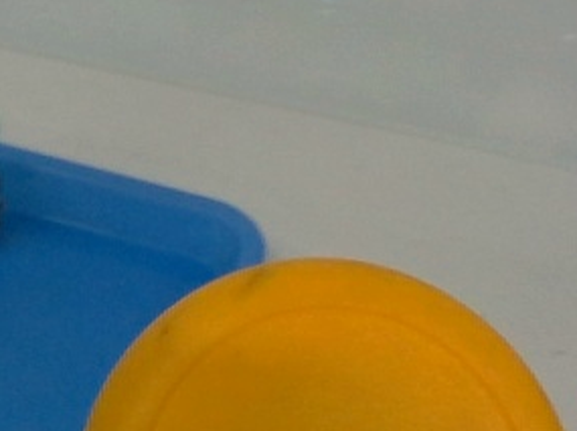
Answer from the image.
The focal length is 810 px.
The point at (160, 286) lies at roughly 449 millimeters from the camera.
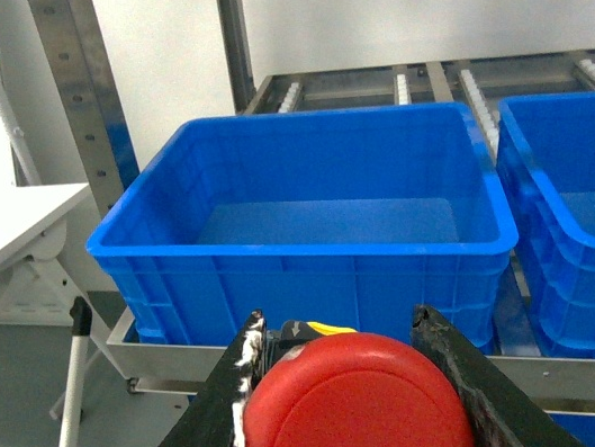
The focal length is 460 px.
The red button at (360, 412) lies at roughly 67 millimeters from the camera.
